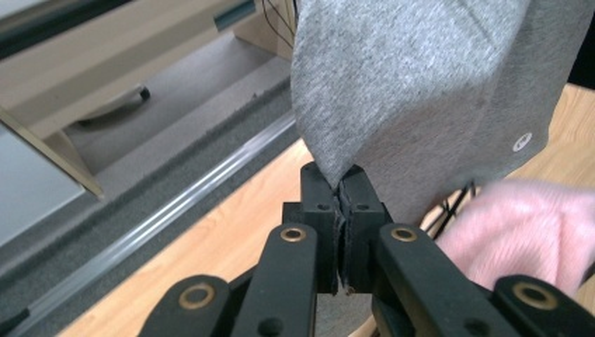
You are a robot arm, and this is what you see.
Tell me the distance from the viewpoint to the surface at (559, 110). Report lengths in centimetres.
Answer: Its depth is about 42.5 centimetres.
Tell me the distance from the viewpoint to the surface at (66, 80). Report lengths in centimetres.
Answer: Its depth is about 100.4 centimetres.
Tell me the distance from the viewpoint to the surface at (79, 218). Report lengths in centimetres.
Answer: Its depth is about 120.6 centimetres.
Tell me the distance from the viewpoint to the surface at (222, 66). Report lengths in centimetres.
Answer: Its depth is about 173.5 centimetres.
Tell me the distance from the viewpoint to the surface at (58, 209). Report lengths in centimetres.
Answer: Its depth is about 116.2 centimetres.
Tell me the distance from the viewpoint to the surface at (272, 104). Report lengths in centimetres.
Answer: Its depth is about 146.1 centimetres.
